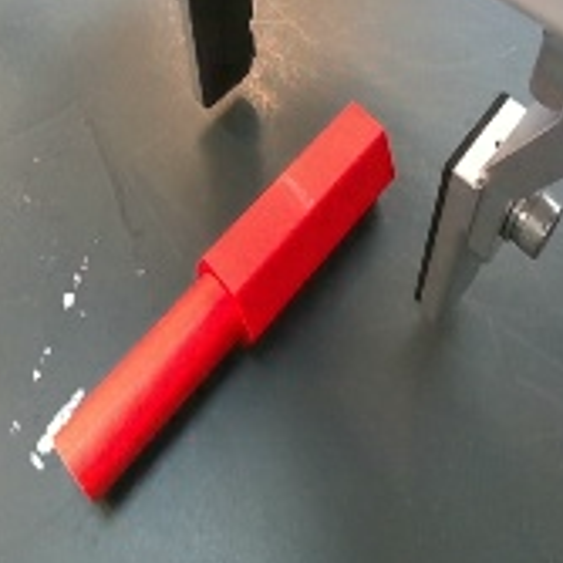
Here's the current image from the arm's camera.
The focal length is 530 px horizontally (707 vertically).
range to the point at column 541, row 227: 4.3 inches.
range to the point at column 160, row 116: 6.8 inches.
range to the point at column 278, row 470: 5.0 inches.
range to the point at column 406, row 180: 6.3 inches.
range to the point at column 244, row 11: 6.7 inches.
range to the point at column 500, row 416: 5.1 inches.
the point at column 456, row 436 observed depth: 5.0 inches.
